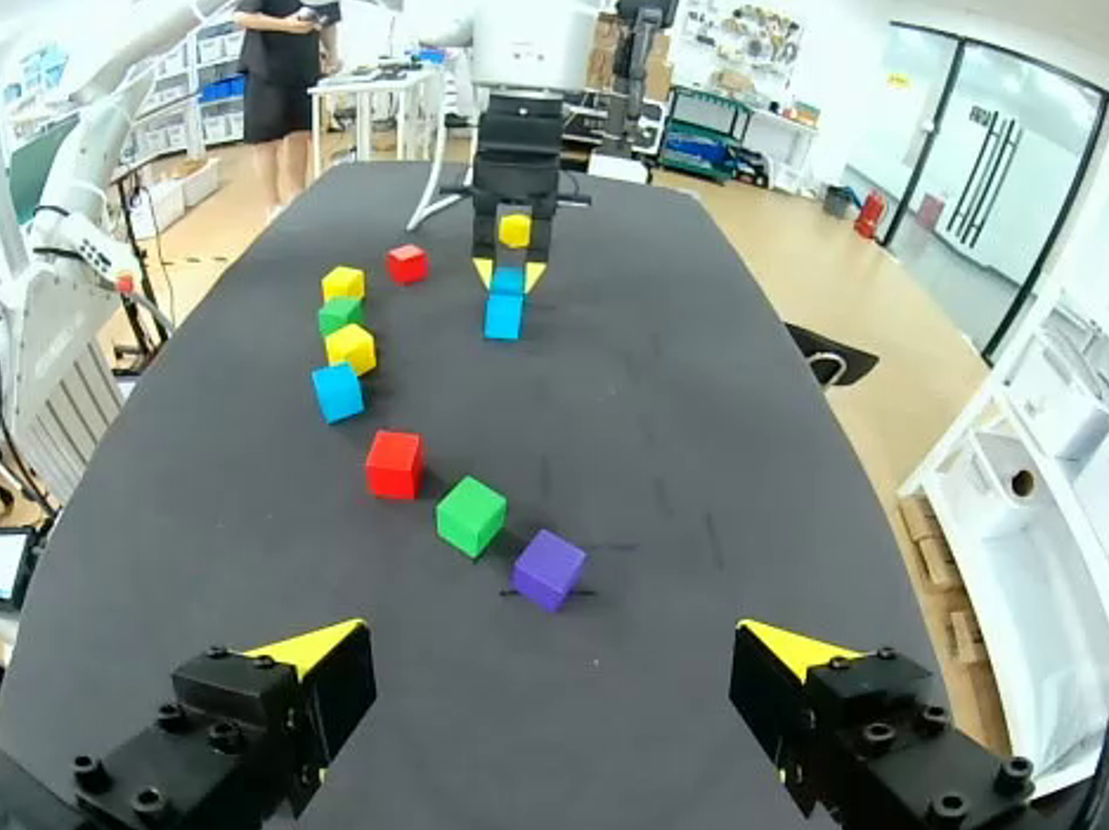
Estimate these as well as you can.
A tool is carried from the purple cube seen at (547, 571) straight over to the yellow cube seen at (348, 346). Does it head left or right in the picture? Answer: left
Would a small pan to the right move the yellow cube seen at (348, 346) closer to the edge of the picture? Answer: yes
